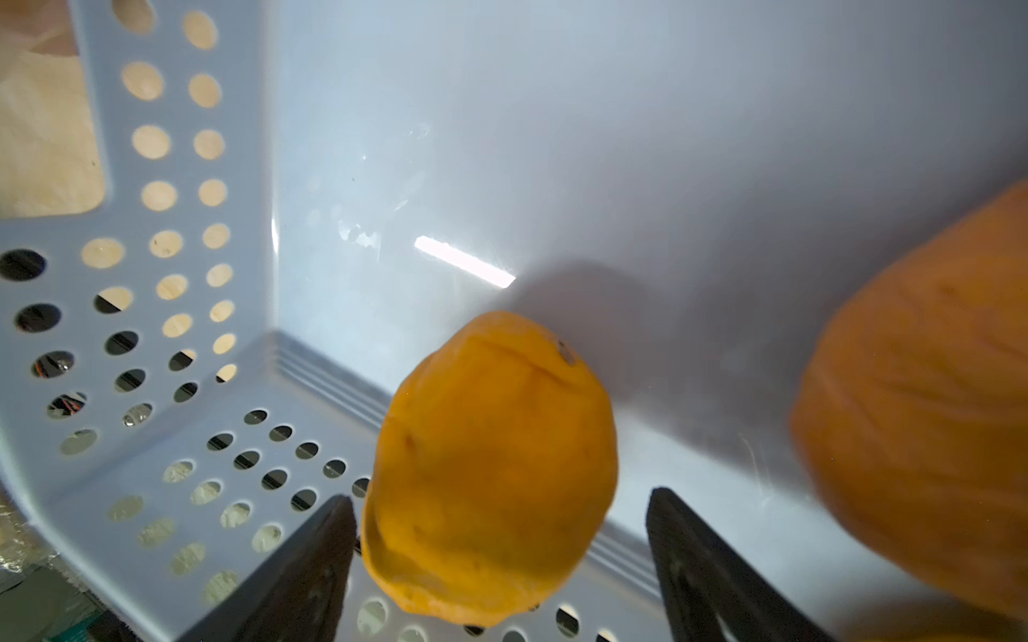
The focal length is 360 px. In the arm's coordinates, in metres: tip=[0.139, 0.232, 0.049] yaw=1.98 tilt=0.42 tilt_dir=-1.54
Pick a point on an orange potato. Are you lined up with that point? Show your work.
Orange potato: at (488, 471)
Where the gripper would land: (503, 514)
Offset right in the image ≈ 0.000 m
Offset up in the image ≈ 0.021 m
Image right, in the arm's axes = (cos(yaw), sin(yaw)) = (cos(1.98), sin(1.98)) = (-0.398, 0.917)
Image up, in the arm's axes = (-sin(yaw), cos(yaw)) = (-0.917, -0.398)
Move = offset right * image right + offset up * image up = 0.000 * (-0.398, 0.917) + 0.021 * (-0.917, -0.398) = (-0.019, -0.008) m
Target = tip + move = (0.139, 0.232) + (-0.019, -0.008) = (0.120, 0.224) m
Length of the move = sqrt((-0.019)^2 + (-0.008)^2) = 0.021 m
Lined up (within 0.02 m)? 0.021 >= 0.02, so no
